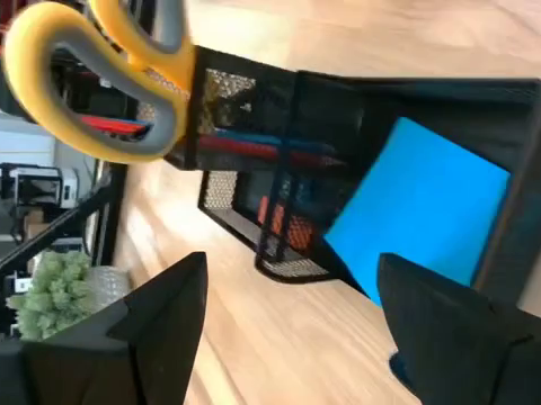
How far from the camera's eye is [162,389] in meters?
0.07

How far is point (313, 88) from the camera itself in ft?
0.56

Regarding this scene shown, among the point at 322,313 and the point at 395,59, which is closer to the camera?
the point at 395,59

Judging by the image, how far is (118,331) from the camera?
0.193 feet

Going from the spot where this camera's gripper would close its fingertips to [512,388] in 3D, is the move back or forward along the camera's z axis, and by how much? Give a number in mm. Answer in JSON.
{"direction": "back", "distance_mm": 51}

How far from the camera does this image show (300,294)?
247mm

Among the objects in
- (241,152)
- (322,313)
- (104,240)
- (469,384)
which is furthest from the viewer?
(104,240)

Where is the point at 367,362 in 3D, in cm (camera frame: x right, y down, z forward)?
(5.4, 9.0, 20.4)

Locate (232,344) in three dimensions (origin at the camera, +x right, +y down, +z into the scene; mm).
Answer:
(-33, 124, 312)

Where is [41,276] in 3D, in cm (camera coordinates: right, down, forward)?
(-30.0, 9.7, 45.8)

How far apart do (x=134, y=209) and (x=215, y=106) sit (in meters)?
0.42

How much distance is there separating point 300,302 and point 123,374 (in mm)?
202

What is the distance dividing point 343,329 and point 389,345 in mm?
31

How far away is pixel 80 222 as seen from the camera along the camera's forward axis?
0.55 m

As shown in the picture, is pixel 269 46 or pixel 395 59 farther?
pixel 269 46

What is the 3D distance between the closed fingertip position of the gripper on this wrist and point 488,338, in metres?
0.06

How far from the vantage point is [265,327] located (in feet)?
0.91

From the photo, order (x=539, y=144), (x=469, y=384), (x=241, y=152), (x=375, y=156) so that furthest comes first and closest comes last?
(x=375, y=156)
(x=241, y=152)
(x=539, y=144)
(x=469, y=384)

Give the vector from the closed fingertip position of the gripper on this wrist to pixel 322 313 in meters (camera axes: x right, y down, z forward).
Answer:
(0.027, 0.051, 0.122)

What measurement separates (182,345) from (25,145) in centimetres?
592.8

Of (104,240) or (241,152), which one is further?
(104,240)

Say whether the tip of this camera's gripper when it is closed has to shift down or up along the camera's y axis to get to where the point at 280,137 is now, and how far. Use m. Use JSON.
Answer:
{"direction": "up", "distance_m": 0.050}

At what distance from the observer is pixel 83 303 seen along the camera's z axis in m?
0.45

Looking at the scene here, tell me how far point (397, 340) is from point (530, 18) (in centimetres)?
14.0

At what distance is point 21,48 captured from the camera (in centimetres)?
8.6

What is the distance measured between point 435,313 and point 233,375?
0.892 ft

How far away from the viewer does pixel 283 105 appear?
0.563ft
